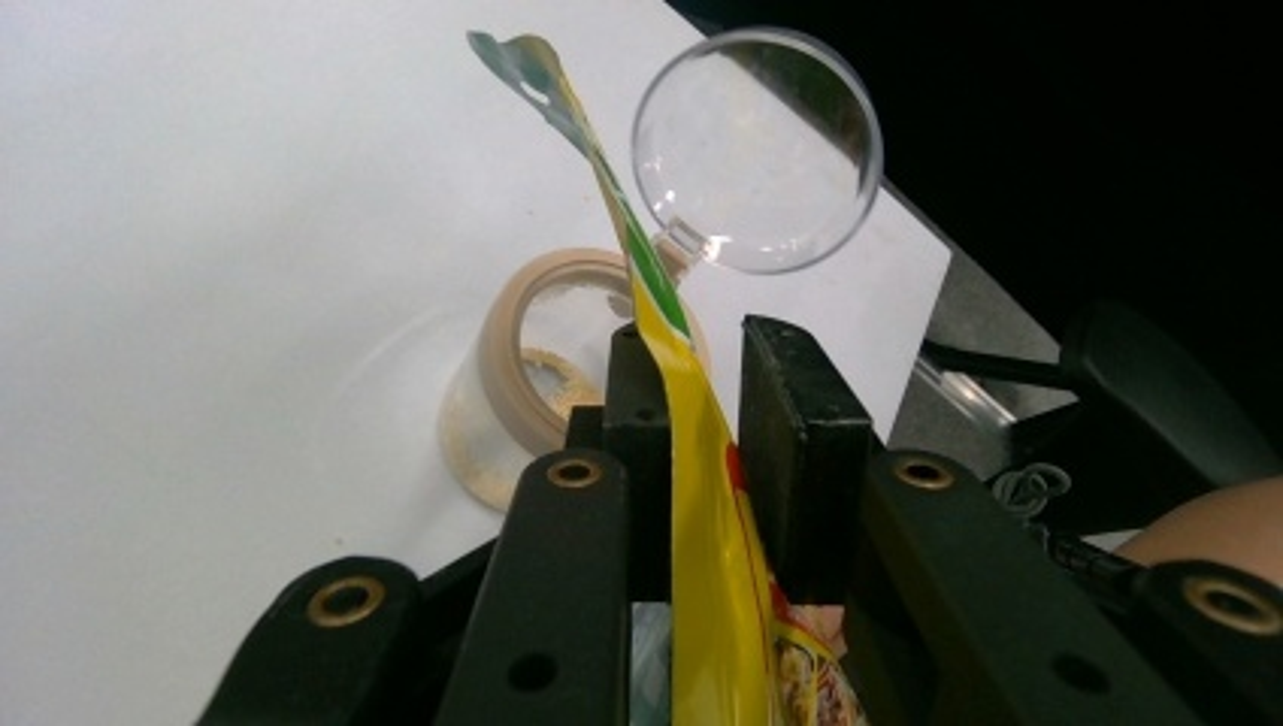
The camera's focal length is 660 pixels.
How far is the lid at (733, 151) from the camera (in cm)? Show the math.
True span ≈ 7.7 cm
Endpoints: (633, 151), (882, 151)
Span in pixels = 882 - 633 = 249 px
Depth = focal length * true span / span in pixels = 660 * 7.7 / 249 = 20.4 cm
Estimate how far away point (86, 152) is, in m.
0.262
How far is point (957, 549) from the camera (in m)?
0.062
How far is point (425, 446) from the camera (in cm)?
27.7
